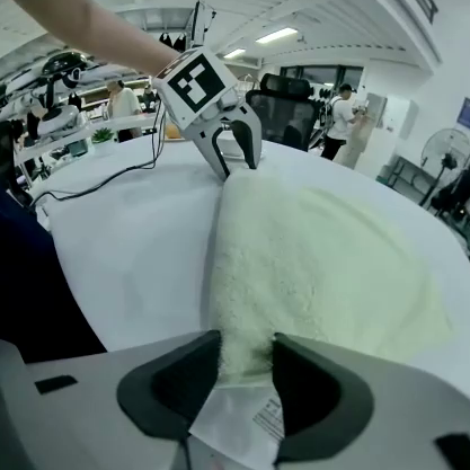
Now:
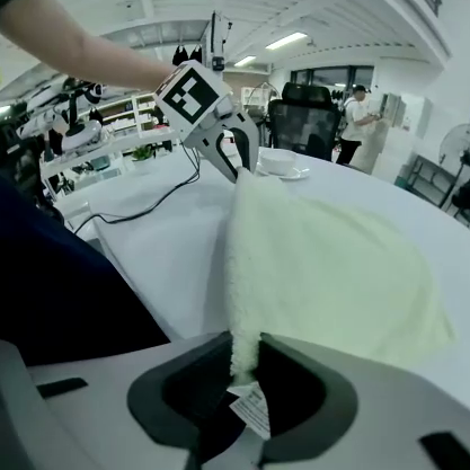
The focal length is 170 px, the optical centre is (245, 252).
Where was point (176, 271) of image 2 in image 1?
[97, 242]
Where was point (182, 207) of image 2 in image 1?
[124, 186]
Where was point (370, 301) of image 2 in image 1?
[280, 277]
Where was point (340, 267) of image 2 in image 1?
[252, 237]
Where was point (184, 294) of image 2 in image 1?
[96, 264]
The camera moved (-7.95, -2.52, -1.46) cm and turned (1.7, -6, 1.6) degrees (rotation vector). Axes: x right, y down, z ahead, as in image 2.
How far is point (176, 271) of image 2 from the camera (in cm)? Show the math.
In image 1: (97, 242)
Lens distortion: too large to triangulate
Depth by eye ≈ 20.8 cm
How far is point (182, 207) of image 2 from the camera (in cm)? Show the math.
In image 1: (124, 186)
Lens distortion: too large to triangulate
Depth by eye ≈ 31.1 cm
